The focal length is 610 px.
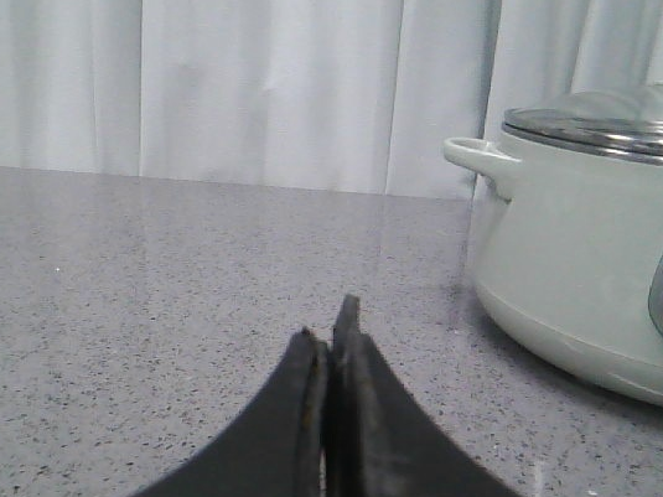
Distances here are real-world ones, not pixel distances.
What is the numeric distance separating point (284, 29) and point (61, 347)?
500 mm

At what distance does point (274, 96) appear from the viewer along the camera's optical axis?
0.75 meters

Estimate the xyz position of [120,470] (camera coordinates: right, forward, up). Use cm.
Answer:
(-8.6, 25.4, -9.1)

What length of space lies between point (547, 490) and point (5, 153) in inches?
29.26

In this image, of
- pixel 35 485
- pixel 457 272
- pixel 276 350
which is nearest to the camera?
pixel 35 485

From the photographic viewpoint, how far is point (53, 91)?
0.74 m

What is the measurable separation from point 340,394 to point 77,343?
0.956 feet

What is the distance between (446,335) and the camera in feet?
1.29

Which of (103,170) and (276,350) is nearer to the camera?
(276,350)

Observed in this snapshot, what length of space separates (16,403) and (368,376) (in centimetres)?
25.8

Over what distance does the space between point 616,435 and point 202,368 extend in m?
0.21

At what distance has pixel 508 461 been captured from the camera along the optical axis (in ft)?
0.90

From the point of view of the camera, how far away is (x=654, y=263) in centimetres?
28.4

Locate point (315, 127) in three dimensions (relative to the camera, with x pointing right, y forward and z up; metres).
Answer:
(-0.020, 0.761, 0.153)

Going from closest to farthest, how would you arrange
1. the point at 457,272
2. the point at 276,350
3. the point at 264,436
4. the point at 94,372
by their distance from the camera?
the point at 264,436
the point at 94,372
the point at 276,350
the point at 457,272

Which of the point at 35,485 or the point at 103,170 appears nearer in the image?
the point at 35,485

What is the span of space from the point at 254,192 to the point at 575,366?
1.639 feet

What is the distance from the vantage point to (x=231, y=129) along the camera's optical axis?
0.76 metres

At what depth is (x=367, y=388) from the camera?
9.2 cm

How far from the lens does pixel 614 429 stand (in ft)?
1.00

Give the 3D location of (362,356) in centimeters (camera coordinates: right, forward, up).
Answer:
(0.5, 10.4, -1.8)

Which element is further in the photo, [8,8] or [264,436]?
[8,8]

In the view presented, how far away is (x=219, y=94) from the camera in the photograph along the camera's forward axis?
74.4 cm
